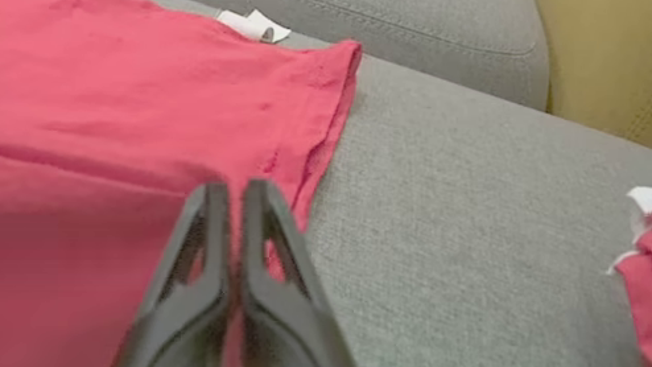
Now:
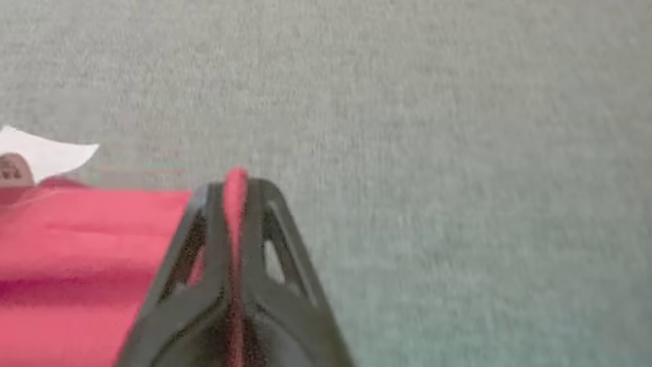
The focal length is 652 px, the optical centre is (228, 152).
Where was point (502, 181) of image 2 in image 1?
[497, 232]
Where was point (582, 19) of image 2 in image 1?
[552, 159]
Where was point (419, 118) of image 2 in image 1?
[447, 180]
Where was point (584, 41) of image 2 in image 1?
[552, 172]
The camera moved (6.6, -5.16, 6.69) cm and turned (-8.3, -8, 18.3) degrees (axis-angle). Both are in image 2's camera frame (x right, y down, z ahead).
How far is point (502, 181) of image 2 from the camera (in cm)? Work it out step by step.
In image 1: (497, 232)
Lens distortion: small
Without the rotation = (497, 232) rotated by (8.3, 8, -18.3) degrees = (608, 31)
Shift in y = 31 - 181 = -150 px
Pixels from centre = 31 - 152 = -121 px
Depth = (focal length * move down - pixels from centre * move ahead) / shift = (652 * (-5.16) - (-121) * 6.69) / (-150) = (-3364.32 - (-809.49)) / (-150) = -2554.83 / (-150) = 17.0 cm
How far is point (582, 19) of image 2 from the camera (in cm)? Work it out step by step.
In image 1: (552, 159)
Lens distortion: small
Without the rotation = (552, 159) rotated by (8.3, 8, -18.3) degrees = (650, -67)
Shift in y = -67 - 19 = -86 px
Pixels from centre = -67 - 152 = -219 px
Depth = (focal length * move down - pixels from centre * move ahead) / shift = (652 * (-5.16) - (-219) * 6.69) / (-86) = (-3364.32 - (-1465.11)) / (-86) = -1899.21 / (-86) = 22.1 cm
